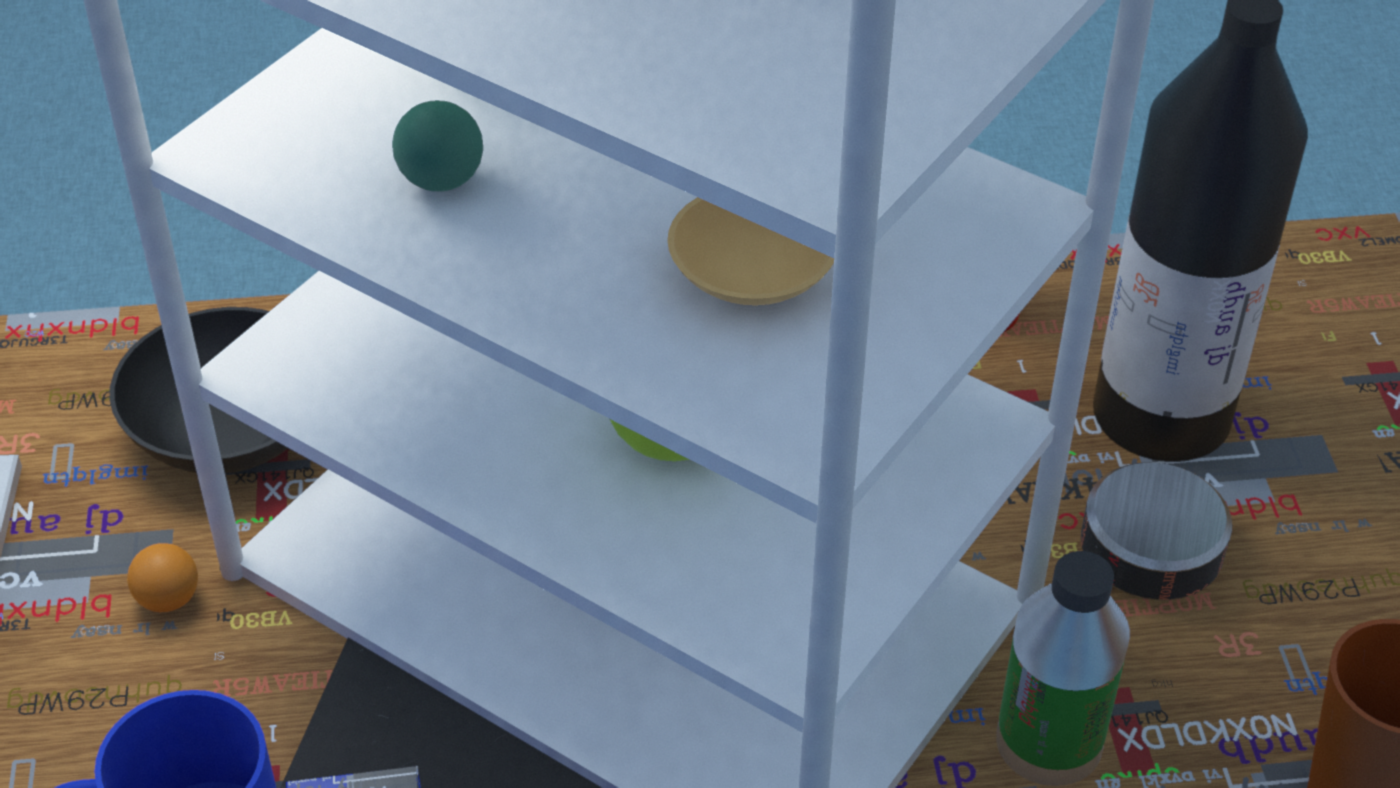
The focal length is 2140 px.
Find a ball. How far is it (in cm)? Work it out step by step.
Position in the image: (437, 145)
Endpoints: (405, 113), (469, 177)
Size in pixels = sqrt((469 - 405)**2 + (177 - 113)**2) = 91 px
Physical size ~ 4.2 cm
Depth = focal length * physical size / size in pixels = 2140 * 4.2 / 91 = 98.8 cm
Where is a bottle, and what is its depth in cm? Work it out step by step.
Position in the image: (1201, 242)
Endpoints: (1130, 213), (1279, 242)
Size in pixels = sqrt((1279 - 1130)**2 + (242 - 213)**2) = 152 px
Physical size ~ 8.5 cm
Depth = focal length * physical size / size in pixels = 2140 * 8.5 / 152 = 119.7 cm
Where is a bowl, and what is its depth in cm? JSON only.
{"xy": [741, 257], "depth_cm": 99.6}
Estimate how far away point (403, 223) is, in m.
1.018
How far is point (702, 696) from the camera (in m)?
1.194
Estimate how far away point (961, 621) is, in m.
1.232
